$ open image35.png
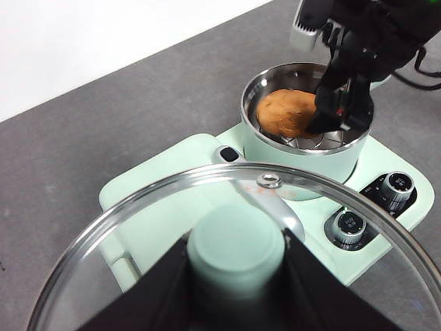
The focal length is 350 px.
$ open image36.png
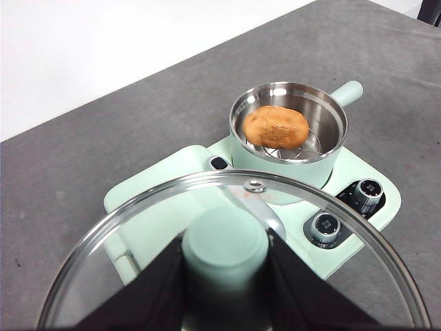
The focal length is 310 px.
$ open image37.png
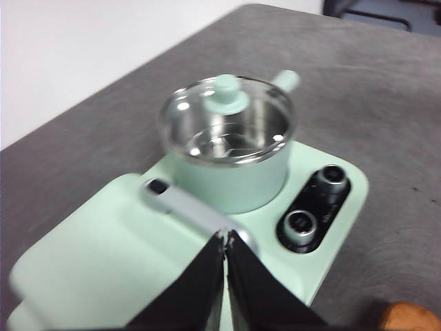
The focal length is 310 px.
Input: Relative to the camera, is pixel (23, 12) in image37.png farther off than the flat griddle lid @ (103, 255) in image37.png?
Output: Yes.
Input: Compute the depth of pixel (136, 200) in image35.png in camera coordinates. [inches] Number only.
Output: 7.0
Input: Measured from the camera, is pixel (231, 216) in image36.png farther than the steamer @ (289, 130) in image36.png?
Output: No.
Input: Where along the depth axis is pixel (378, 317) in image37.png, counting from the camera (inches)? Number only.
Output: 13.3
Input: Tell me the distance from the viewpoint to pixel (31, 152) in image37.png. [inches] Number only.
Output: 22.1
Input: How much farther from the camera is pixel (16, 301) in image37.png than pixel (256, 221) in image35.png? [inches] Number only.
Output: 10.3
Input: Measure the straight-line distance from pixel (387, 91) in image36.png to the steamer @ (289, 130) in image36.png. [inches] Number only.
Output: 14.6
